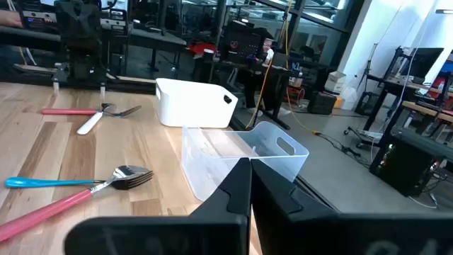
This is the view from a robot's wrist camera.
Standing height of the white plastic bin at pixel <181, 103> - 7.9 centimetres
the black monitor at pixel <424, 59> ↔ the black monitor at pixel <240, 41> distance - 286.1 centimetres
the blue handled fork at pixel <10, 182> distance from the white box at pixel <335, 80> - 553.9 centimetres
